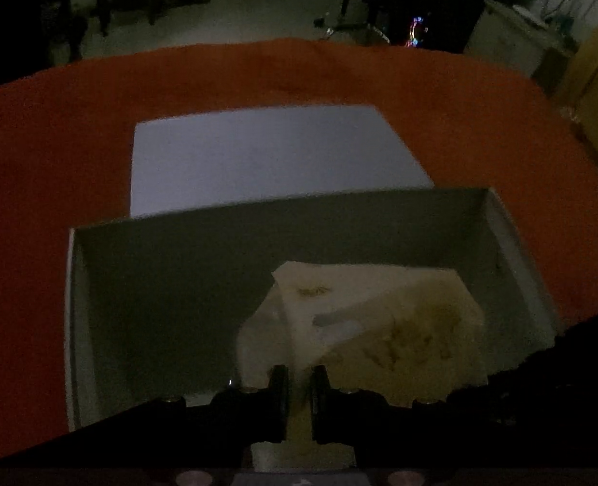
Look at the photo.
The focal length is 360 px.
Say the depth of point (48, 267).
A) 0.72 m
B) 0.23 m
C) 0.34 m
D) 0.49 m
C
Say the depth of point (414, 61).
A) 0.36 m
B) 0.71 m
B
Say the depth of point (412, 241).
A) 0.30 m
B) 0.44 m
A
Say the depth of point (250, 257).
A) 0.71 m
B) 0.26 m
C) 0.43 m
B
Say the depth of point (85, 44).
A) 1.71 m
B) 1.17 m
A
Say the depth of point (151, 124).
A) 0.45 m
B) 0.29 m
C) 0.71 m
A
Point (324, 240) — depth?
A) 0.06 m
B) 0.27 m
C) 0.13 m
D) 0.56 m
B
